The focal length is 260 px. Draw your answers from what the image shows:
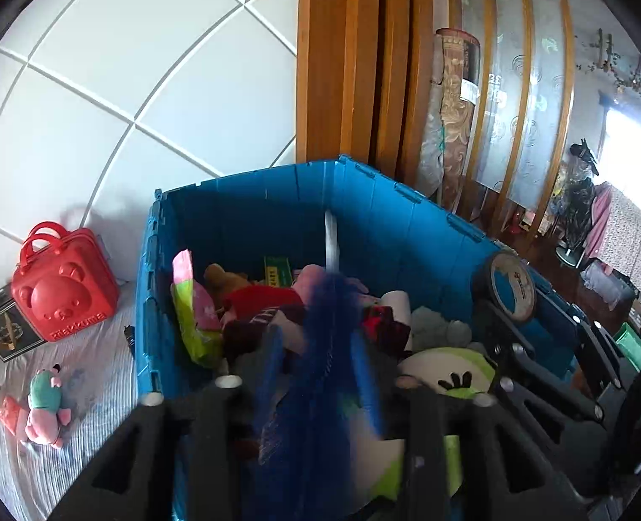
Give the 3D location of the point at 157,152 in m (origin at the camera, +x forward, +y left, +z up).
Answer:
(0.477, 0.376, 0.253)

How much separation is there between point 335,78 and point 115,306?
0.814 metres

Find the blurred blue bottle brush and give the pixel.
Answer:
(329, 319)

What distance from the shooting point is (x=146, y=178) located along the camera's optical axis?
49.8 centimetres

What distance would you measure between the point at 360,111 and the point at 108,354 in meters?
0.876

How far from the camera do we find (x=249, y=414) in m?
0.065

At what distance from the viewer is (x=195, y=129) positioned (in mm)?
490

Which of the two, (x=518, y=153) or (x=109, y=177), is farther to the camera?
(x=518, y=153)

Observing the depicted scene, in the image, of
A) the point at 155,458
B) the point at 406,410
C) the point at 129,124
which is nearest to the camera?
the point at 155,458

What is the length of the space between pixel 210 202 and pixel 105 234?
1.247 feet

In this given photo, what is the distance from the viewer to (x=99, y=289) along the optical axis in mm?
451

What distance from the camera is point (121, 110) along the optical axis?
1.225ft

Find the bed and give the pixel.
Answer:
[92, 399]

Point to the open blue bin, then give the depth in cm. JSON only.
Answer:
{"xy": [400, 217], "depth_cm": 44.8}

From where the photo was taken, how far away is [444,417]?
0.189 ft

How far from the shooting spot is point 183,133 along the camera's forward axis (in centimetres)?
48.3

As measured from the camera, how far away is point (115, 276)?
58.6 centimetres

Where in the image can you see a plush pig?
[44, 407]

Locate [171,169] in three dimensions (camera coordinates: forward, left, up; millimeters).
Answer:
(517, 354, 218)

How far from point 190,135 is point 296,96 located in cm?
27.0

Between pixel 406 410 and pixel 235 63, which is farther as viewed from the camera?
pixel 235 63

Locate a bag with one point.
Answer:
(65, 281)
